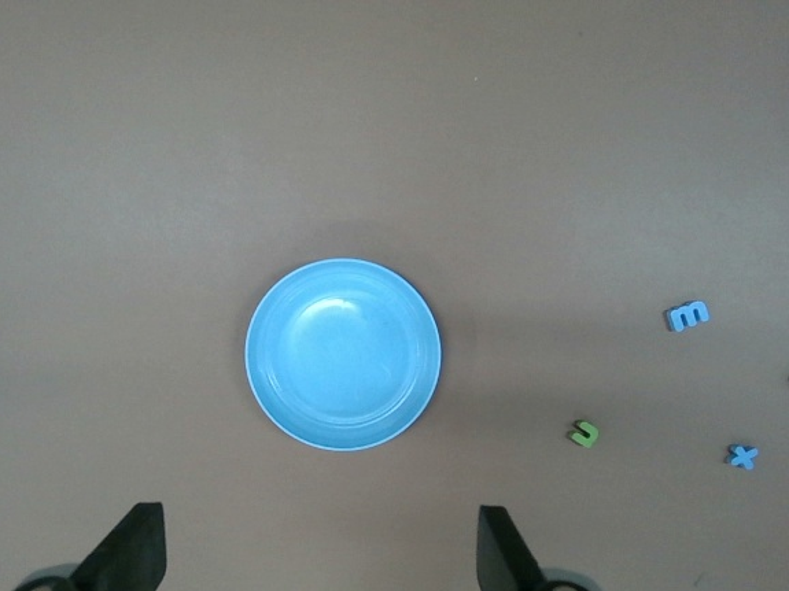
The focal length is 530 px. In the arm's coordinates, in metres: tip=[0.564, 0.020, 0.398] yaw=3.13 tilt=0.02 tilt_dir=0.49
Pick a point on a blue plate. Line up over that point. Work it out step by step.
Blue plate: pixel (342, 339)
Spot straight below the gripper: (350, 357)
Gap right in the image: about -0.008 m
Gap up in the image: about 0.020 m
Image right, in the arm's axes = (cos(yaw), sin(yaw)) = (cos(3.13), sin(3.13)) = (-1.000, 0.012)
Image up, in the arm's axes = (-sin(yaw), cos(yaw)) = (-0.012, -1.000)
Move = gap right * image right + gap up * image up = -0.008 * (-1.000, 0.012) + 0.020 * (-0.012, -1.000) = (0.008, -0.020) m
New position = tip + move = (0.564, 0.020) + (0.008, -0.020) = (0.572, 0.000) m
Distance to move = sqrt(0.008^2 + (-0.020)^2) = 0.022 m
Lined up before moving (within 0.02 m)? 0.022 >= 0.02, so no
